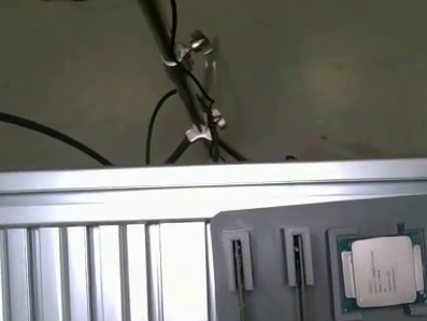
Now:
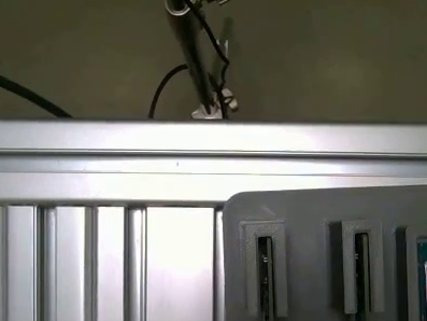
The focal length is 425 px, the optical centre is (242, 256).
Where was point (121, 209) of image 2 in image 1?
[142, 225]
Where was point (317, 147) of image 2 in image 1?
[271, 178]
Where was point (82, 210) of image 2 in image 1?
[116, 227]
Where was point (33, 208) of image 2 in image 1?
[84, 228]
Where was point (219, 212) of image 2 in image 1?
[208, 224]
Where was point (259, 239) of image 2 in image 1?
[233, 242]
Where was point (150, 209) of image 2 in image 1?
[161, 224]
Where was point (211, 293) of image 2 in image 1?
[205, 279]
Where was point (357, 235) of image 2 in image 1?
[295, 236]
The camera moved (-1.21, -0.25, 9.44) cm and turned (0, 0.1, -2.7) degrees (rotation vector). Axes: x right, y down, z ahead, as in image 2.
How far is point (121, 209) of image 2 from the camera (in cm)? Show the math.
Same point in image 1: (142, 225)
Lens distortion: small
Without the rotation = (142, 225) rotated by (0, -0.1, 2.7) degrees = (143, 220)
Disparity in x = 143 - 121 = 22 px
Pixels from centre = 143 - 242 = -99 px
Depth = (focal length × move right - pixels from centre × move ahead) / disparity = (425 × (-1.21) - (-99) × 9.44) / 22 = (-514.25 - (-934.56)) / 22 = 420.31 / 22 = 19.1 cm
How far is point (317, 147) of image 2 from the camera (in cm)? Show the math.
Same point in image 1: (271, 178)
Lens distortion: small
Without the rotation = (271, 178) rotated by (0, -0.1, 2.7) degrees = (274, 179)
Disparity in x = 274 - 317 = -43 px
Pixels from centre = 274 - 242 = 32 px
Depth = (focal length × move right - pixels from centre × move ahead) / disparity = (425 × (-1.21) - 32 × 9.44) / (-43) = (-514.25 - 302.08) / (-43) = -816.33 / (-43) = 19.0 cm
